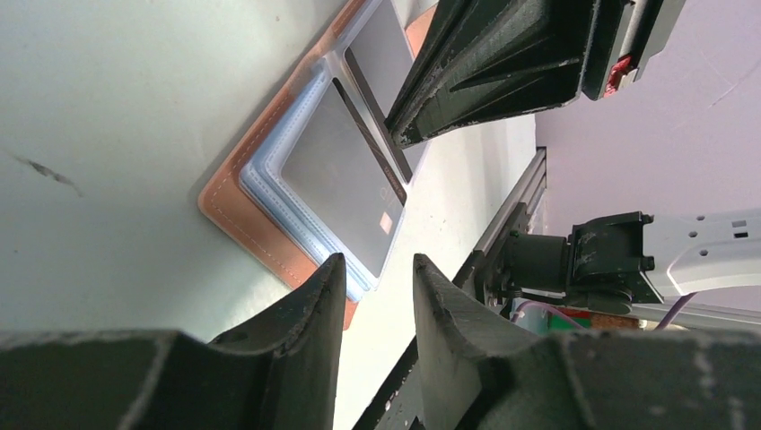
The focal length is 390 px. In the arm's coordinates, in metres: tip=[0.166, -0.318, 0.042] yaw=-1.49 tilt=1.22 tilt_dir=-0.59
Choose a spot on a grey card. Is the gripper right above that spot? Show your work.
Grey card: at (342, 180)
Where the gripper would land: (304, 254)
Offset right in the picture ≈ 0.013 m
Offset up in the picture ≈ 0.032 m
Picture right, in the arm's axes = (cos(yaw), sin(yaw)) = (cos(-1.49), sin(-1.49)) = (0.081, -0.997)
Picture up, in the arm's axes = (-sin(yaw), cos(yaw)) = (0.997, 0.081)
Move = offset right * picture right + offset up * picture up = 0.013 * (0.081, -0.997) + 0.032 * (0.997, 0.081) = (0.033, -0.010) m
Target = tip + move = (0.166, -0.318) + (0.033, -0.010) = (0.199, -0.328) m
Length of the move = sqrt(0.033^2 + (-0.010)^2) = 0.034 m
Lined up (within 0.02 m)? 0.034 >= 0.02, so no
